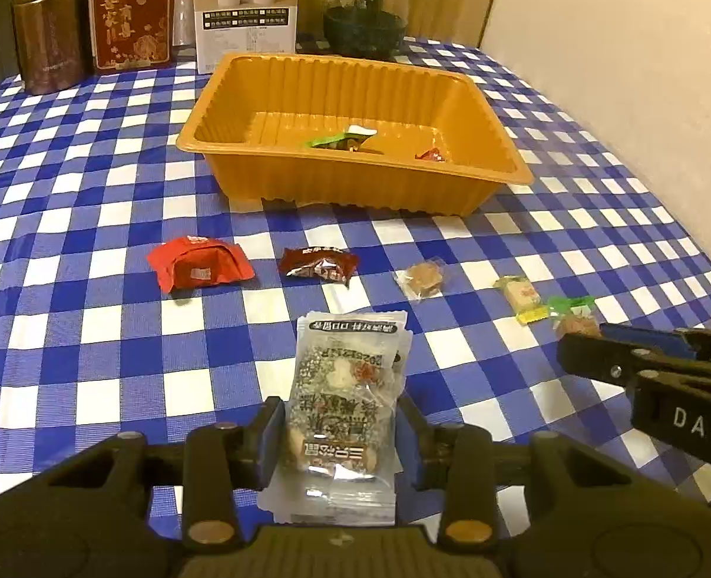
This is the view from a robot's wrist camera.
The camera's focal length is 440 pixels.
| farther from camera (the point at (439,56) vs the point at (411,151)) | The point at (439,56). |
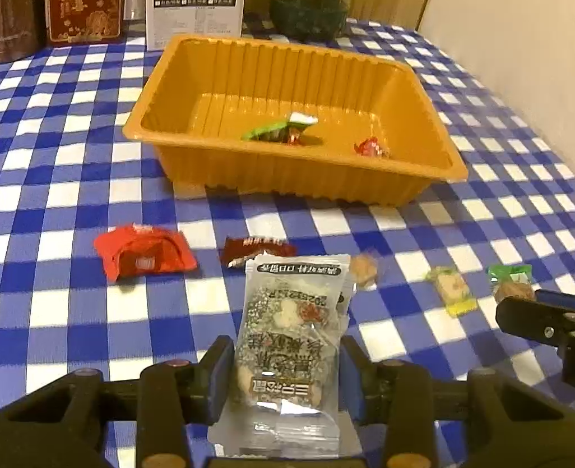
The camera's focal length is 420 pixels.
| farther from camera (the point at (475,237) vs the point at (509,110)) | The point at (509,110). |
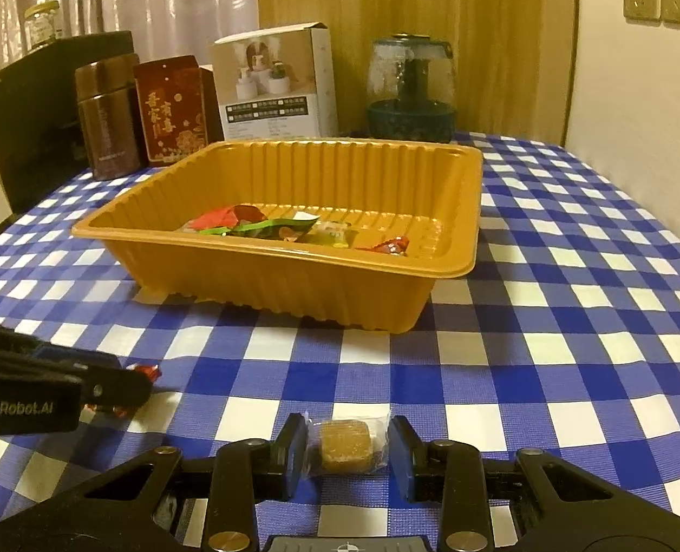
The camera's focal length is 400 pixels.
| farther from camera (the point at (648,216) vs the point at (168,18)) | The point at (168,18). |
